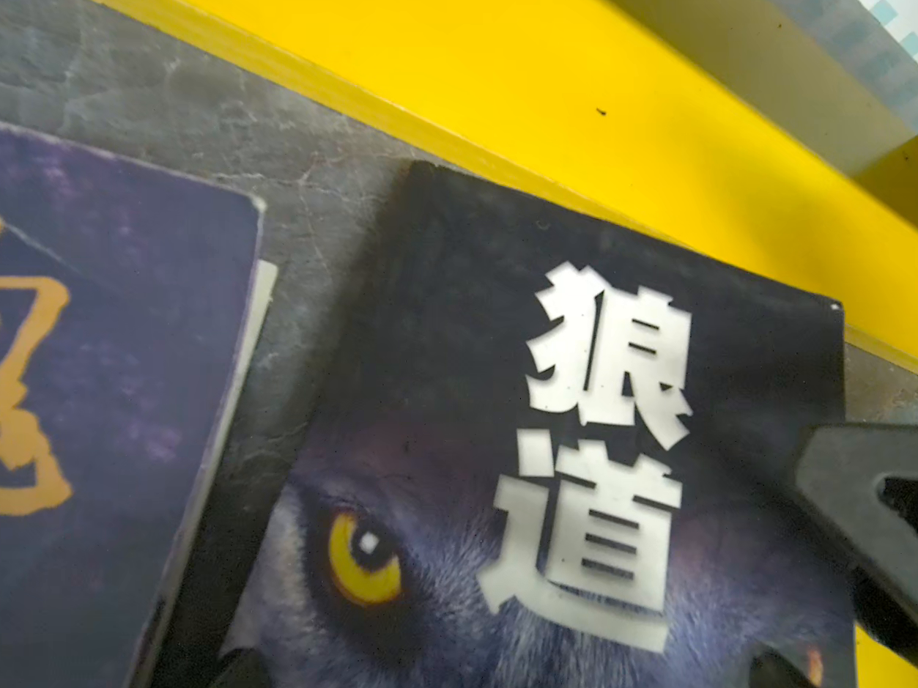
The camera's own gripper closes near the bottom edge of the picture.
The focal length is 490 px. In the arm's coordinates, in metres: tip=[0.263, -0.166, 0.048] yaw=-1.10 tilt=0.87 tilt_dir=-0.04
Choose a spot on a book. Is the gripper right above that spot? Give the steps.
Book: pixel (31, 286)
Spot straight below the gripper: (468, 671)
Gap right in the image ≈ -0.083 m
Gap up in the image ≈ 0.065 m
Image right, in the arm's axes = (cos(yaw), sin(yaw)) = (cos(-1.10), sin(-1.10)) = (0.454, -0.891)
Image up, in the arm's axes = (-sin(yaw), cos(yaw)) = (0.891, 0.454)
Move = gap right × image right + gap up × image up = -0.083 × (0.454, -0.891) + 0.065 × (0.891, 0.454) = (0.020, 0.103) m
New position = tip + move = (0.263, -0.166) + (0.020, 0.103) = (0.283, -0.063) m
Length of the move = √(0.020² + 0.103²) = 0.105 m
Lined up (within 0.02 m)? 0.105 ≥ 0.02, so no
